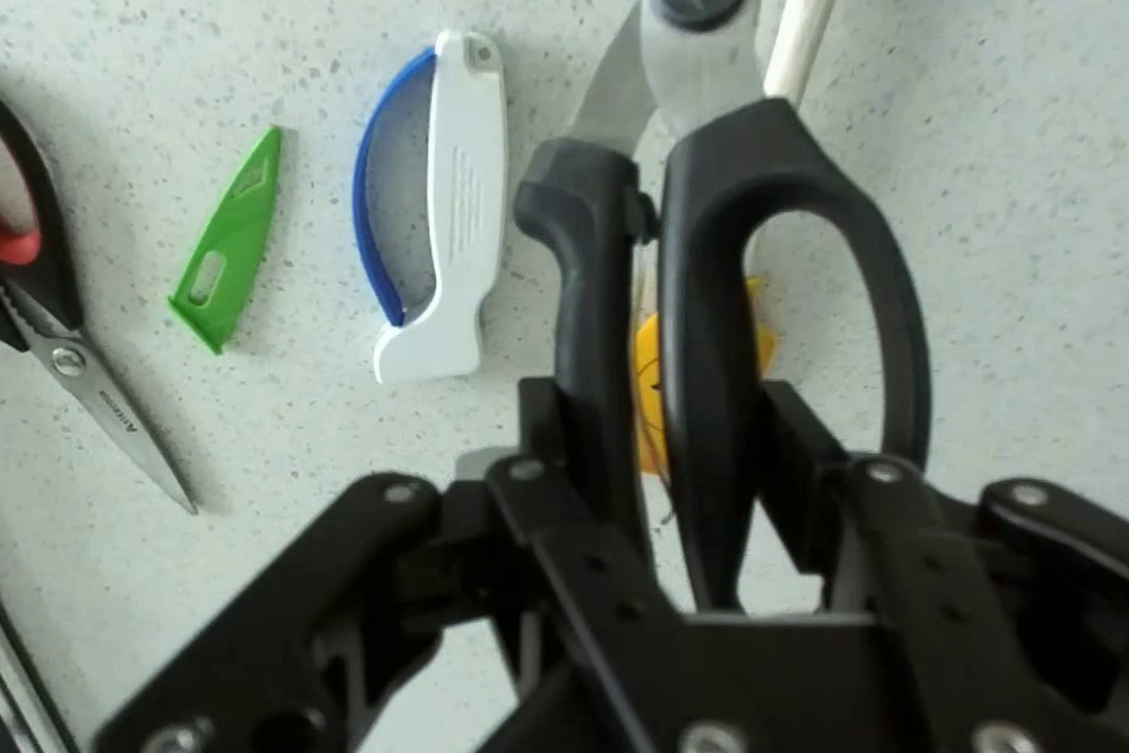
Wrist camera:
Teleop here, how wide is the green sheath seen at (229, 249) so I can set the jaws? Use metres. Something like 0.025 metres.
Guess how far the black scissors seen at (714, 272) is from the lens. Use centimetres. It's roughly 15.0 centimetres from the lens.
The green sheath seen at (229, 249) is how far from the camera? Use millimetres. 336 millimetres, roughly.
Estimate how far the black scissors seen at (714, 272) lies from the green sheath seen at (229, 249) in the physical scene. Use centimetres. Close to 24.1 centimetres.
